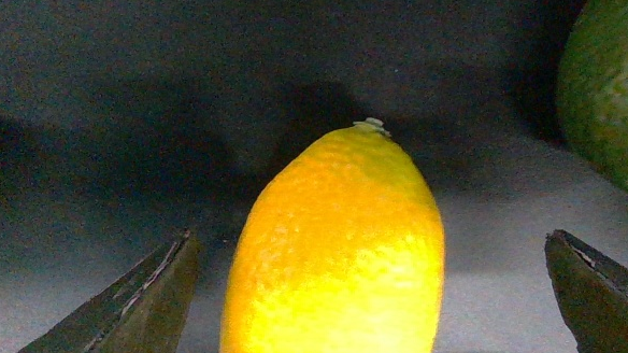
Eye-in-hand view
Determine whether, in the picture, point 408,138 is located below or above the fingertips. above
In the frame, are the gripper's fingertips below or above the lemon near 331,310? above
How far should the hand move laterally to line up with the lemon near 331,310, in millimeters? left 8 mm
